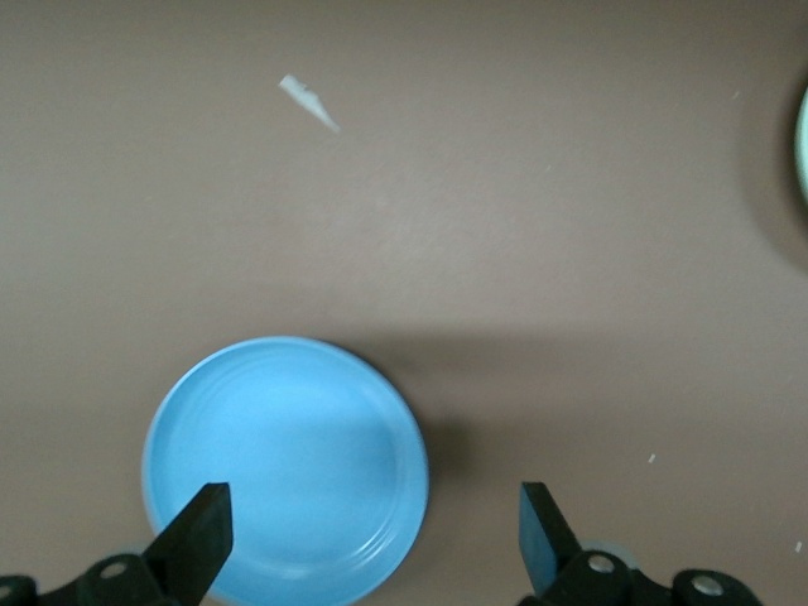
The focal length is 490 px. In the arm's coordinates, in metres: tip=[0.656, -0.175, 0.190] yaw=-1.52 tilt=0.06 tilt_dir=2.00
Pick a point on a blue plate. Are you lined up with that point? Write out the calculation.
Blue plate: pixel (287, 419)
Spot straight below the gripper: (408, 366)
Gap right in the image ~ -0.087 m
Gap up in the image ~ -0.036 m
Image right, in the arm's axes = (cos(yaw), sin(yaw)) = (cos(-1.52), sin(-1.52)) = (0.051, -0.999)
Image up, in the arm's axes = (-sin(yaw), cos(yaw)) = (0.999, 0.051)
Move = gap right * image right + gap up * image up = -0.087 * (0.051, -0.999) + (-0.036) * (0.999, 0.051) = (-0.040, 0.085) m
Goal = tip + move = (0.656, -0.175) + (-0.040, 0.085) = (0.616, -0.090) m
Length of the move = sqrt((-0.040)**2 + 0.085**2) = 0.094 m
Lined up (within 0.02 m)? 0.094 >= 0.02, so no
